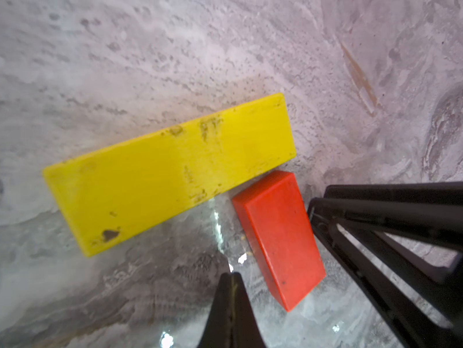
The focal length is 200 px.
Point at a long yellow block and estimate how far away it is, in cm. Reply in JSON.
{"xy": [120, 189], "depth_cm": 6.2}
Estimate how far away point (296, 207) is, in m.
0.093
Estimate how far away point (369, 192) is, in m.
0.099
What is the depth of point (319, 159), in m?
0.117
